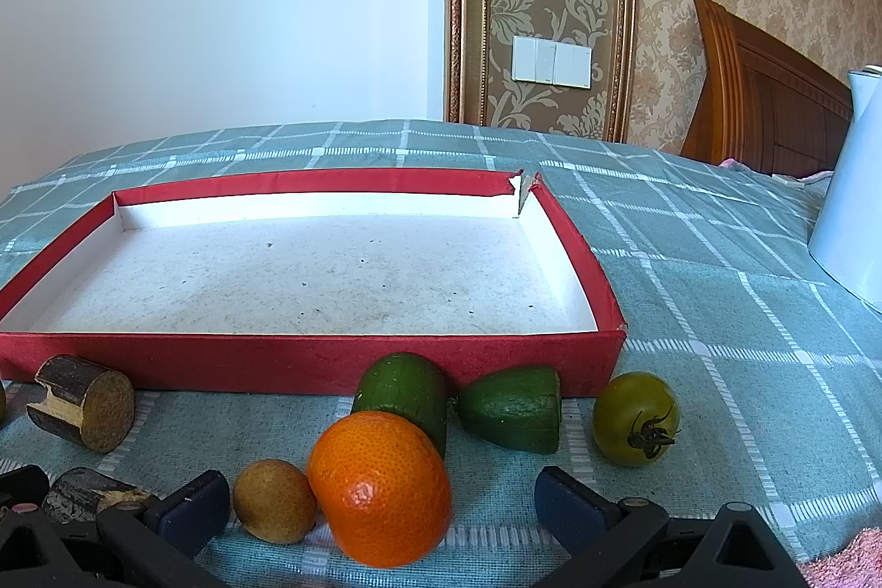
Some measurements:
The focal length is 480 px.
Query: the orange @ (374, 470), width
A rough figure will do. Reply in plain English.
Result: Measured across, the orange @ (374, 470) comes to 0.03 metres.
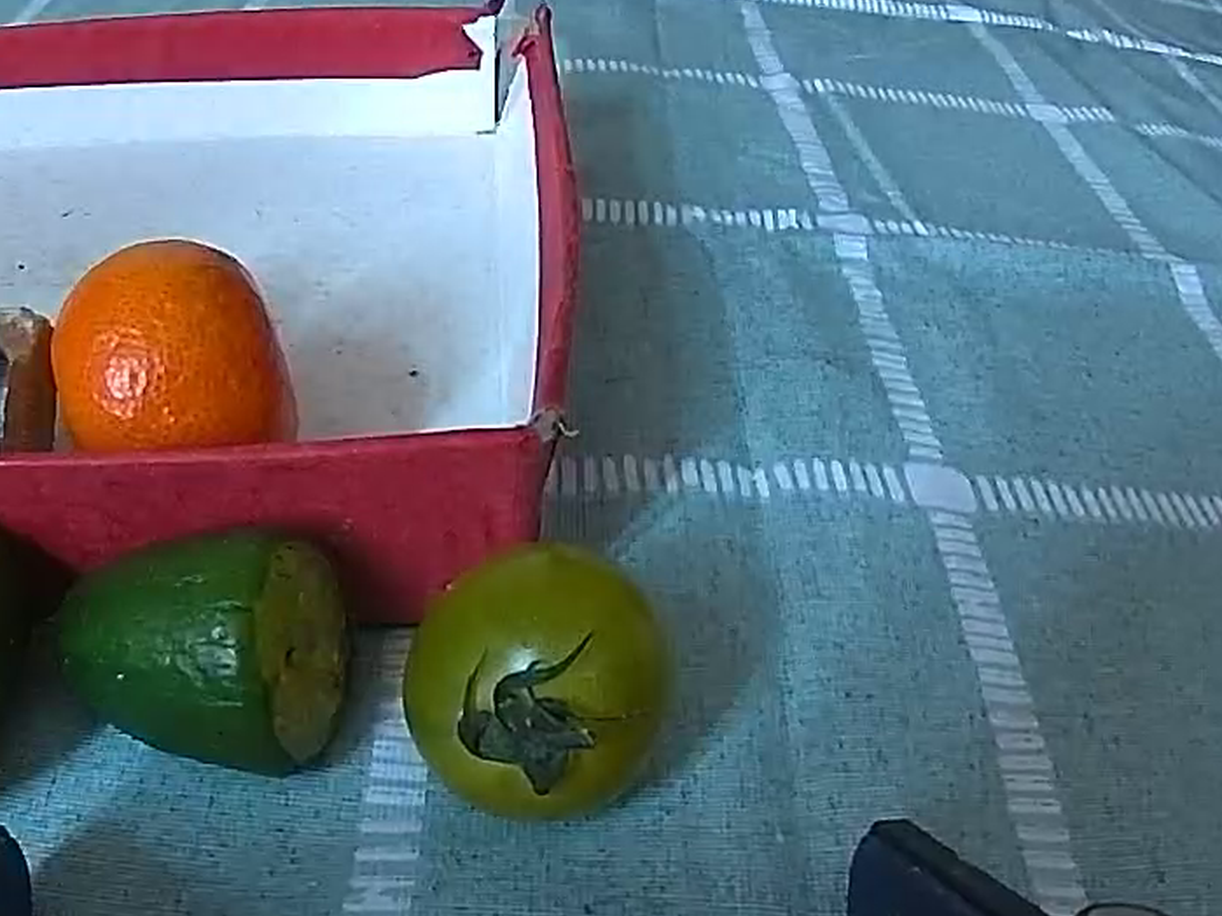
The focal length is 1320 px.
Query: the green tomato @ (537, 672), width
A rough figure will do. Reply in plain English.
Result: Measured across, the green tomato @ (537, 672) comes to 0.03 metres.
